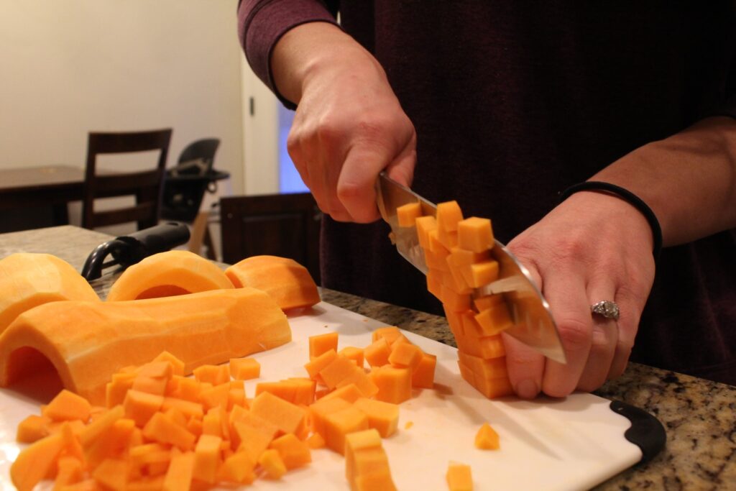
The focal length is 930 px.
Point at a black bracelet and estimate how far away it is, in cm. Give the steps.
Position in the image: (626, 198)
Opposite edges: (578, 182), (661, 228)
Span in pixels = √((661 - 578)² + (228 - 182)²) = 95 px
Real span ≈ 6.6 cm
Depth = focal length × real span / span in pixels = 930 × 6.6 / 95 = 64.6 cm
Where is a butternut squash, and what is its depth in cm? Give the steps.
Position in the image: (167, 277)
Opposite edges: (111, 287), (221, 269)
Span in pixels = √((221 - 111)² + (287 - 269)²) = 111 px
Real span ≈ 9.1 cm
Depth = focal length × real span / span in pixels = 930 × 9.1 / 111 = 76.2 cm
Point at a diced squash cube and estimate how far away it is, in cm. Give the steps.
Position in the image: (279, 412)
Opposite edges: (253, 399), (303, 425)
Span in pixels = √((303 - 253)² + (425 - 399)²) = 56 px
Real span ≈ 3.5 cm
Depth = focal length × real span / span in pixels = 930 × 3.5 / 56 = 58.1 cm
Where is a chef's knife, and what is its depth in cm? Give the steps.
Position in the image: (506, 284)
Opposite edges: (376, 188), (566, 361)
Span in pixels = √((566 - 376)² + (361 - 188)²) = 257 px
Real span ≈ 15.9 cm
Depth = focal length × real span / span in pixels = 930 × 15.9 / 257 = 57.5 cm
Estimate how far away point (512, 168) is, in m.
0.835
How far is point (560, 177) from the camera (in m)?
0.829
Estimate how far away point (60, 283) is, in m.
0.708
